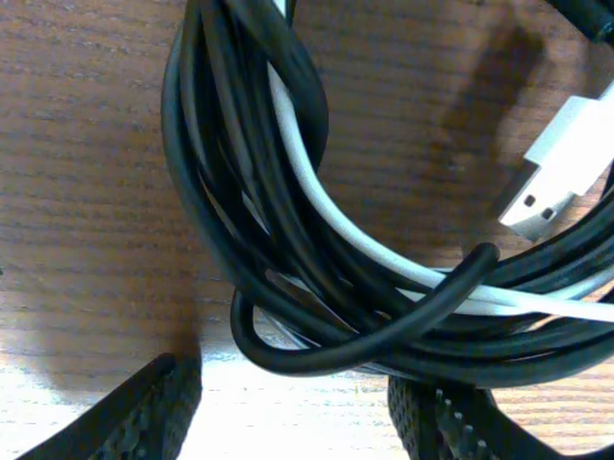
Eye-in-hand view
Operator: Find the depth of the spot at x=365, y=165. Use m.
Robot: 0.093
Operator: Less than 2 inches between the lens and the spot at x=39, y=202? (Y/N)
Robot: N
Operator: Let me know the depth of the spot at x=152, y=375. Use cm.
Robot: 8.0
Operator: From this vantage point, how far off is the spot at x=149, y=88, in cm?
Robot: 8.0
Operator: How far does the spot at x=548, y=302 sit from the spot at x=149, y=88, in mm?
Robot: 84
